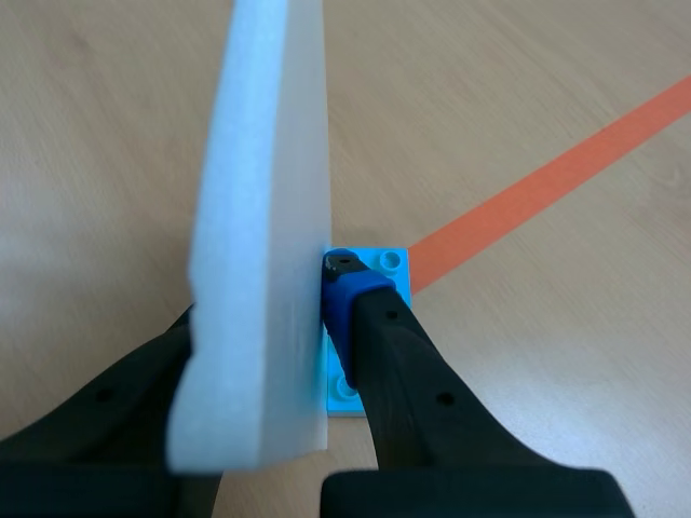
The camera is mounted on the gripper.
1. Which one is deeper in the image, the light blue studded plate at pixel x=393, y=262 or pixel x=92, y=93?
Pixel x=92, y=93.
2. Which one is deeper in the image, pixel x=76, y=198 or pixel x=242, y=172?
Pixel x=76, y=198.
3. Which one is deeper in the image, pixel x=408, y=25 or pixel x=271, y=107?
Pixel x=408, y=25.
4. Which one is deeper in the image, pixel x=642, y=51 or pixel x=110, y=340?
Pixel x=642, y=51.
